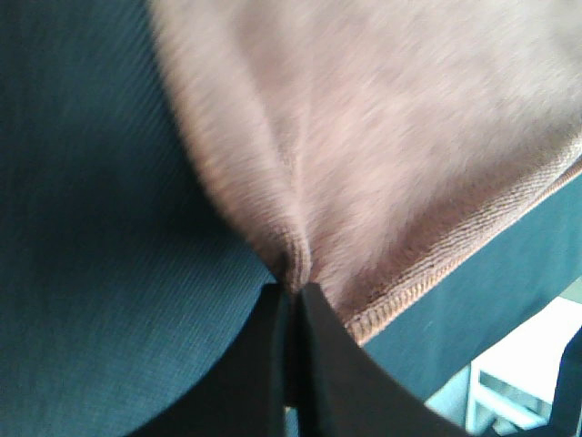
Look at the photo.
[request] Which is at less depth: the point at 476,353 or the towel located at 382,155? Use a full sentence.
[reply] Comparing the point at 476,353 with the towel located at 382,155, the nearer to the camera is the towel located at 382,155.
[request] Is the point at 54,157 further away from the camera than the point at 349,90? True or false?
[reply] False
[request] does the point at 226,214 sit further than 8.6 cm away from the lens
True or false?
[reply] True
[request] What depth does the camera see the point at 374,234 at, in centimetres? A rough figure will do. Use a full sentence.
[reply] The camera sees the point at 374,234 at a depth of 17 cm.
